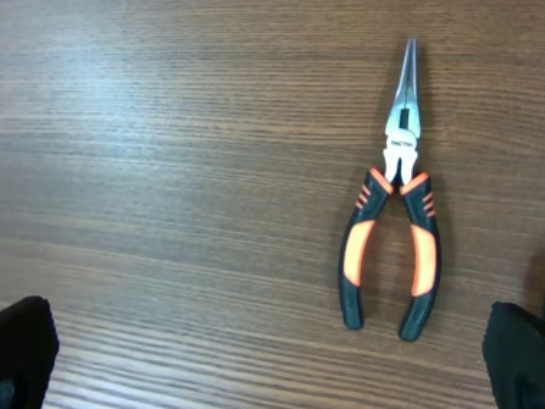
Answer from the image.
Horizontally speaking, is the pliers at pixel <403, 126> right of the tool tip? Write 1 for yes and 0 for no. 1
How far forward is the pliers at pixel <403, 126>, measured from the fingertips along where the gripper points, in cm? 16.9 cm
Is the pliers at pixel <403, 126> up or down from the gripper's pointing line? down
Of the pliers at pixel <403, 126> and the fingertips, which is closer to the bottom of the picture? the fingertips
